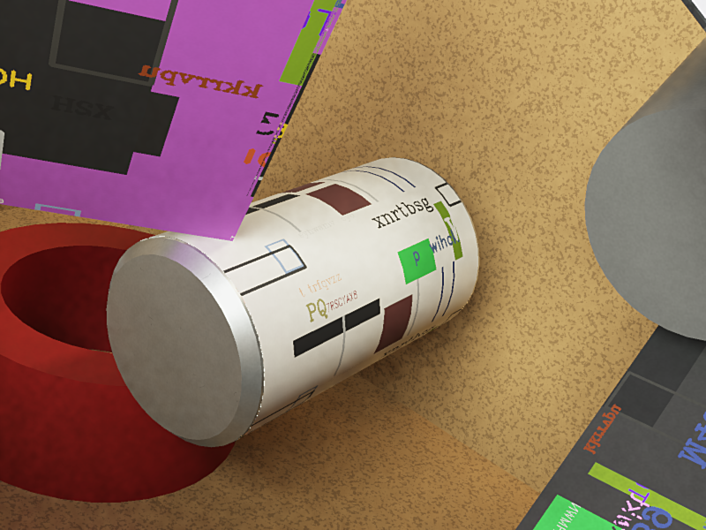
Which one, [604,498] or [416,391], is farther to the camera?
[416,391]

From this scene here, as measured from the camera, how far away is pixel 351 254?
34.3 cm

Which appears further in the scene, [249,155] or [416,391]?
[416,391]

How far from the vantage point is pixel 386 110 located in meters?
0.449

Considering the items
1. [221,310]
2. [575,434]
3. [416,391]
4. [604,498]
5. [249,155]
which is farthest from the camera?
[416,391]

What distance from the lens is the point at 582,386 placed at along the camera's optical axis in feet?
1.377

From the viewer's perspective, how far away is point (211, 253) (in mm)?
314

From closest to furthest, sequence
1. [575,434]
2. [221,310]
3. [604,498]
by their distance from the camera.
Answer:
[604,498] → [221,310] → [575,434]

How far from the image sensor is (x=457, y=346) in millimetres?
452

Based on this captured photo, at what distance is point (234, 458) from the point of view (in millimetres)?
414

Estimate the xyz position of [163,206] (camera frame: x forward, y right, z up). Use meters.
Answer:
(0.305, -0.052, 0.016)

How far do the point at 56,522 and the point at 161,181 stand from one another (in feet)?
0.437

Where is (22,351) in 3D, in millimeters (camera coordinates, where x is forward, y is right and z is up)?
(357, -107, -28)

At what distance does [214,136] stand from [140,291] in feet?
0.230

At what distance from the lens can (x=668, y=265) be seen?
0.264 meters

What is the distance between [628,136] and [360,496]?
0.665ft

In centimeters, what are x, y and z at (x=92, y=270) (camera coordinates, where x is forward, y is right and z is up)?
(43.7, -10.3, -0.2)

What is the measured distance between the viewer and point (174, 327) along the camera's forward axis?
12.70 inches

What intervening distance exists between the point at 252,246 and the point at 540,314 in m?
0.146

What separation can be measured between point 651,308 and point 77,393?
183 mm

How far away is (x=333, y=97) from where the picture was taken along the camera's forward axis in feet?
1.522

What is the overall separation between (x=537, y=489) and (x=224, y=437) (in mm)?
167

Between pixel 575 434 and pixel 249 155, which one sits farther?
pixel 575 434
